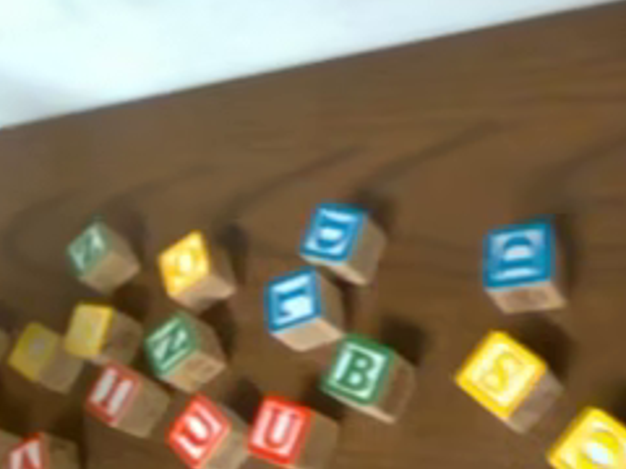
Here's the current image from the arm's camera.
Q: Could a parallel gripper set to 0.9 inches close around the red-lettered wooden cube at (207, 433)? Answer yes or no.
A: no
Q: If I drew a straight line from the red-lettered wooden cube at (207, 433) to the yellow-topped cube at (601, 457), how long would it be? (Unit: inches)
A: about 7.8 inches
